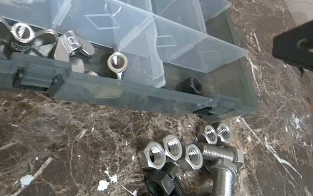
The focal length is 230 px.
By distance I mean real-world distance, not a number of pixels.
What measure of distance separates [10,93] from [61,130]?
5.0 cm

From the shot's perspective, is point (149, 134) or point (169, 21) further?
point (149, 134)

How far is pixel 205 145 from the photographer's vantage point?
0.909 feet

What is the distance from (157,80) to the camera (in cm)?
19.6

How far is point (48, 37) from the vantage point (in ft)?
0.58

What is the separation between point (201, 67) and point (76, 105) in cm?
18.2

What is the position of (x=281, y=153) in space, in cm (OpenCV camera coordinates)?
(17.0, 7.5, 41.1)

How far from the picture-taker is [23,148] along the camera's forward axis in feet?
0.50

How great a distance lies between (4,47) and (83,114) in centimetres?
8.4

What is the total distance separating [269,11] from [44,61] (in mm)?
578

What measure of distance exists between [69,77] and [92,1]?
0.07 m

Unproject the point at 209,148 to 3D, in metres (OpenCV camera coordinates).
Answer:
(0.051, 0.050, 0.277)

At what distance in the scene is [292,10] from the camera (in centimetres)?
76.9

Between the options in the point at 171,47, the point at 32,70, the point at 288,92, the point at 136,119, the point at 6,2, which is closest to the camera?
the point at 32,70

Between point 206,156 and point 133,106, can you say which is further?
point 206,156

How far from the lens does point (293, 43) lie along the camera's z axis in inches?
8.01

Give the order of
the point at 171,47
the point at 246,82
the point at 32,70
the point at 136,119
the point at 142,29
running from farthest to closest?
the point at 246,82 > the point at 171,47 > the point at 136,119 > the point at 142,29 > the point at 32,70

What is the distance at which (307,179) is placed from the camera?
0.43 meters

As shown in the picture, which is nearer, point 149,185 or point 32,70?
point 32,70

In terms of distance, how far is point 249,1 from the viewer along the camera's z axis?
1.825ft

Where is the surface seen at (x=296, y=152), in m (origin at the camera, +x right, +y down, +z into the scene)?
(0.203, 0.078, 0.443)

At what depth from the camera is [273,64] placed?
0.52 meters

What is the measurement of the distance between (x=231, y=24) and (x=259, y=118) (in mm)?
144
